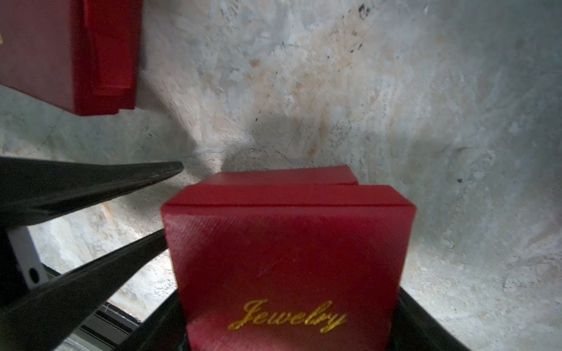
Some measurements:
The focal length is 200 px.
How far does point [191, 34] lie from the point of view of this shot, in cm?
Roughly 11 centimeters.

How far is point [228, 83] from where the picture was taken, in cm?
Roughly 11 centimeters.

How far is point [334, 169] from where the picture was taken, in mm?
Roughly 110 millimeters.

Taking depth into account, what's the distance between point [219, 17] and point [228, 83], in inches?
Roughly 1 inch.

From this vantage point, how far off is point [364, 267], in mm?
Roughly 70 millimeters.

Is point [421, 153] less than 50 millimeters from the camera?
No.

